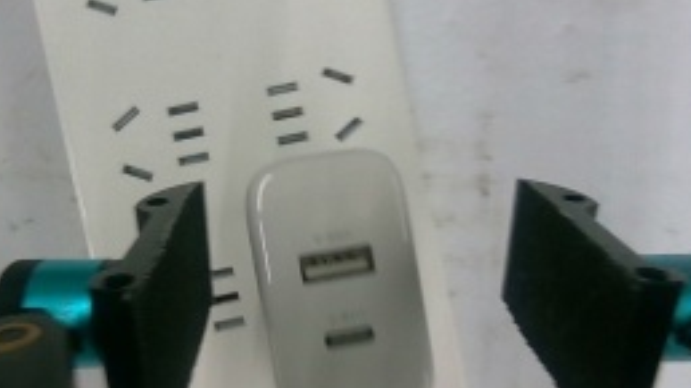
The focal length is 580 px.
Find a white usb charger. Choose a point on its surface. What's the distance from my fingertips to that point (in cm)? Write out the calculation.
Where the fingertips would meet: at (358, 303), depth: about 11.2 cm
White usb charger: at (341, 290), depth: about 13.9 cm
Ahead = object depth - fingertip depth = 13.9 - 11.2 = 2.7 cm
Right of the fingertips: about -0.2 cm
Down from the fingertips: about -0.1 cm
Straight-line distance = sqrt(ahead^2 + right^2 + down^2) = sqrt(2.7^2 + (-0.2)^2 + (-0.1)^2) = 2.7 cm
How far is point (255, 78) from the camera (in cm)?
14.4
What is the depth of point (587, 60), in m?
0.18
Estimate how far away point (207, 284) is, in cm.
11.1
